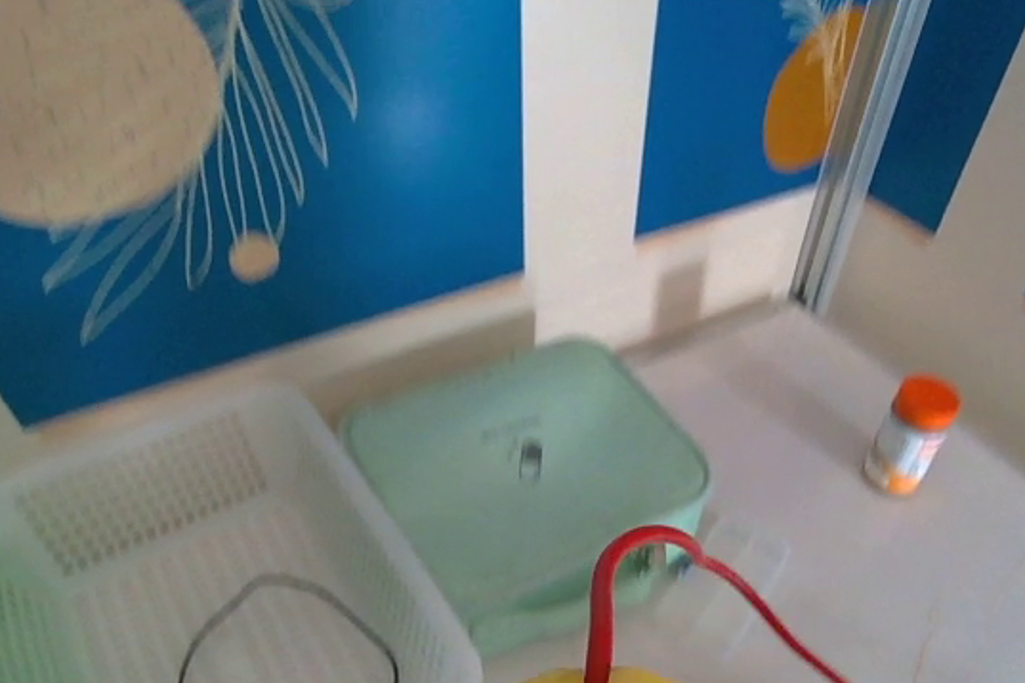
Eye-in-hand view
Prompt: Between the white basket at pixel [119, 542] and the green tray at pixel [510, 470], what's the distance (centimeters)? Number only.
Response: 32.4

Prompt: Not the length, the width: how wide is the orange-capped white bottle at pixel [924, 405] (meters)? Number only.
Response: 0.049

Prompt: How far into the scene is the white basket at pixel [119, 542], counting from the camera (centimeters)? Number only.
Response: 60.2

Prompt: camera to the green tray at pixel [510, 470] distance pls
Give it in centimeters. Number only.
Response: 58.9

